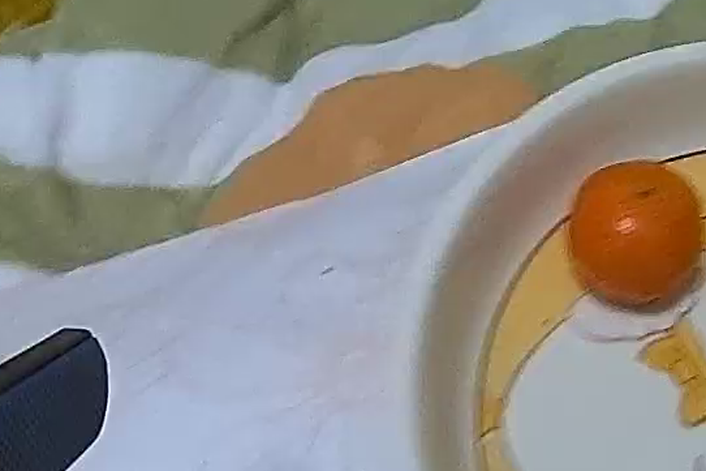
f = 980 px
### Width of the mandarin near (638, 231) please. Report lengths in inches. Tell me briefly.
Roughly 1.4 inches.

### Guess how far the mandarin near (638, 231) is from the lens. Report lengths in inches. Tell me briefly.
I'd estimate 9.2 inches.

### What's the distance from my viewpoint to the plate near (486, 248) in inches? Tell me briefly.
9.5 inches from the camera.

